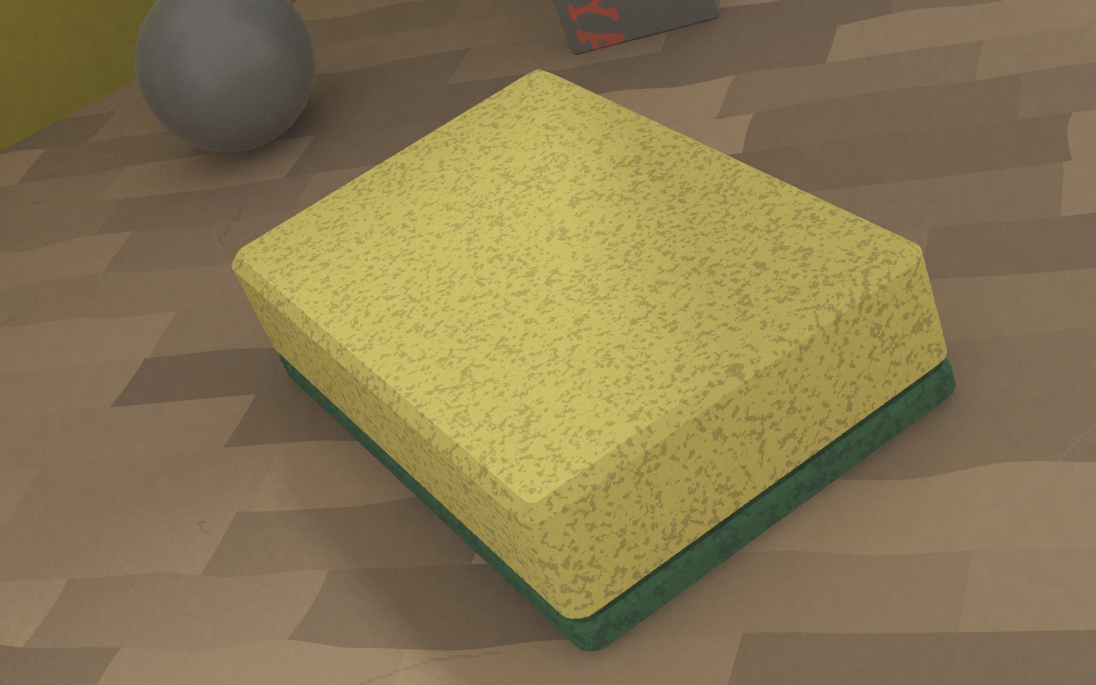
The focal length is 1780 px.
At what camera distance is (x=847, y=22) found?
390mm

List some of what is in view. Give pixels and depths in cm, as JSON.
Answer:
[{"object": "ball", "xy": [225, 70], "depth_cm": 40.8}]

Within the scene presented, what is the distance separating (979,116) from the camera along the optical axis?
343mm

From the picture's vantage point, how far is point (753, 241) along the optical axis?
0.281 m

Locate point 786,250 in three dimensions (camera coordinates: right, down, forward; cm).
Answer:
(3.7, -1.4, 27.6)

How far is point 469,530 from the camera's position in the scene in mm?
286

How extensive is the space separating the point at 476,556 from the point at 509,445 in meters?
0.036

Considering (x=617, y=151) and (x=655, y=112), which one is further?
(x=655, y=112)

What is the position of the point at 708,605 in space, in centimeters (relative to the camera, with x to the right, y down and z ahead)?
(2.4, 3.9, 26.3)

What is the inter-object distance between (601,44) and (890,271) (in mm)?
168

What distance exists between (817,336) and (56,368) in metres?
0.190

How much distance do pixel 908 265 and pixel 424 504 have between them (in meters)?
0.093

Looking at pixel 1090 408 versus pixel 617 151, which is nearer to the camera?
pixel 1090 408

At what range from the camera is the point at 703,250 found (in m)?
0.283

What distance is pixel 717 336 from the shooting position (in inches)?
10.40

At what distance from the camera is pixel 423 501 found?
30.2cm

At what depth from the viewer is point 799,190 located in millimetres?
289

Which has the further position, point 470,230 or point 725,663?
point 470,230
